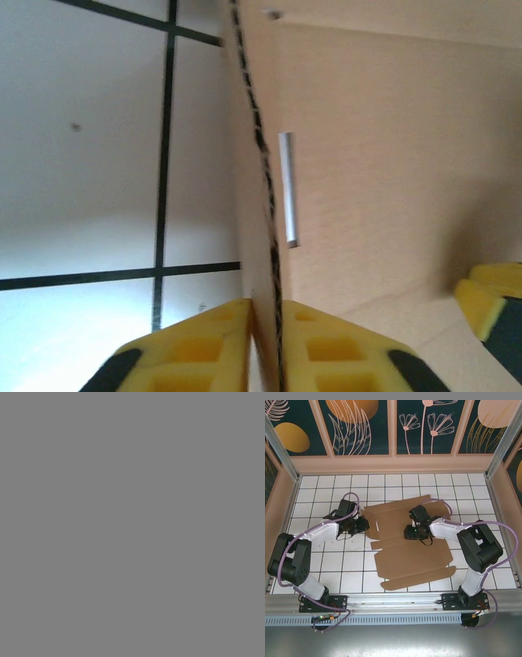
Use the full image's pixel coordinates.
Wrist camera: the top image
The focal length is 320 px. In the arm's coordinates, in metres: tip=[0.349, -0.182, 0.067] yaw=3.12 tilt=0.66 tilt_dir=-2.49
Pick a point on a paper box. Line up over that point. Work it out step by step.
Paper box: pixel (384, 163)
Going straight down, the gripper lands at: (195, 268)
Error right in the picture ≈ 0.118 m
Error up in the picture ≈ 0.049 m
Picture right, in the arm's axes = (cos(yaw), sin(yaw)) = (cos(3.12), sin(3.12)) = (-1.000, 0.022)
Picture up, in the arm's axes = (-sin(yaw), cos(yaw)) = (-0.022, -1.000)
Move = error right * picture right + error up * picture up = 0.118 * (-1.000, 0.022) + 0.049 * (-0.022, -1.000) = (-0.119, -0.046) m
New position = tip + move = (0.349, -0.182) + (-0.119, -0.046) = (0.230, -0.228) m
Length of the move = sqrt((-0.119)^2 + (-0.046)^2) = 0.128 m
Lined up before the move (within 0.02 m)? 0.128 >= 0.02, so no
